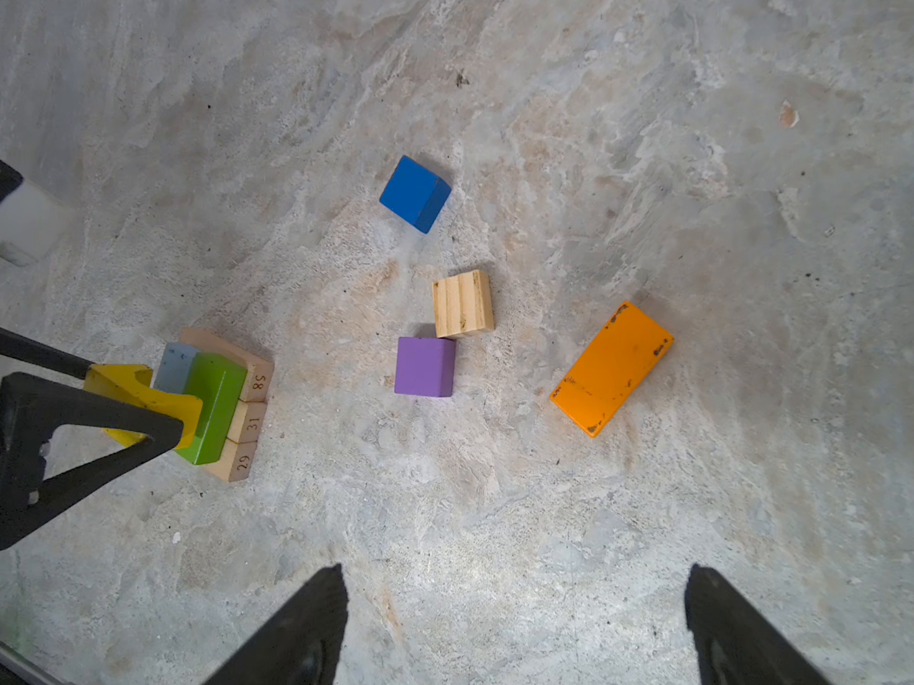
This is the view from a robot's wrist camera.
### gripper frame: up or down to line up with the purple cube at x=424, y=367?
The gripper should go down.

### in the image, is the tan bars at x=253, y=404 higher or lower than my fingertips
The tan bars at x=253, y=404 is higher in the image.

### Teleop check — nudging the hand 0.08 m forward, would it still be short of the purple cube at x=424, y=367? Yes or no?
yes

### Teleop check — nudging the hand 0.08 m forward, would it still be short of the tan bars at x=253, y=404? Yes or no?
yes

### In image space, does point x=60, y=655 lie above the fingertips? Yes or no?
No.

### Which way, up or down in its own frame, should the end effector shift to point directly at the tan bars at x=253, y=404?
Shift down.

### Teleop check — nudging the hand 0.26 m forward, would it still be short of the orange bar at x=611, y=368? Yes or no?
no

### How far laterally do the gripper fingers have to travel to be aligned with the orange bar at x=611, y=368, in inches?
Best guess: 1.9 in to the right.

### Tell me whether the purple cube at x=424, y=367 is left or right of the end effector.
Left!

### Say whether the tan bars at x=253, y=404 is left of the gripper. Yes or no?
yes

